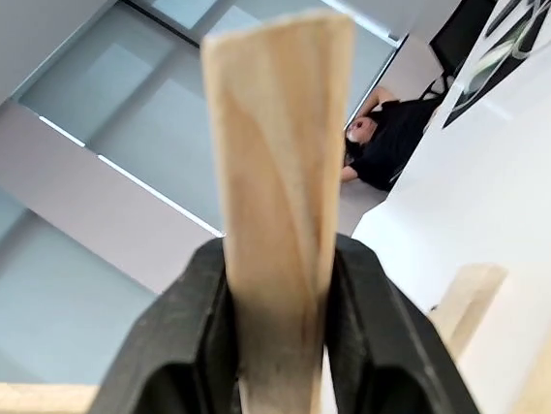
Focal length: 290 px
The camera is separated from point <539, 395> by 15.1 cm.
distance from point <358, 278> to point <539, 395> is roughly 17.6 cm
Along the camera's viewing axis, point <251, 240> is 6.2 cm out.
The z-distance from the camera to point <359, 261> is 7.0 cm.
